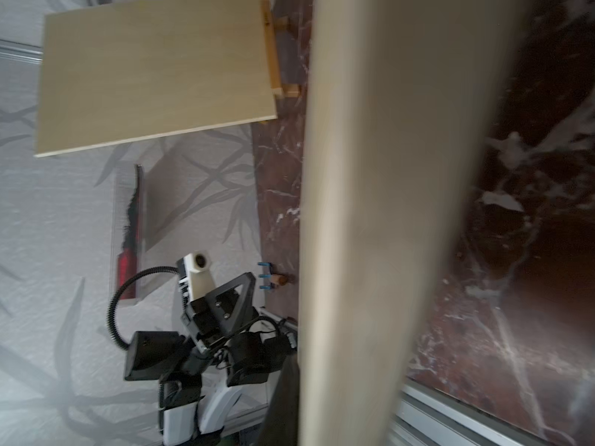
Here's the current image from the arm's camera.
Work out which of pixel (198, 236) and pixel (198, 105) is closer to the camera.
pixel (198, 105)
Work out which of pixel (228, 300) and pixel (549, 331) is closer to the camera.
pixel (549, 331)
Work out which of pixel (230, 375) and pixel (549, 389) is closer to the camera.
pixel (549, 389)
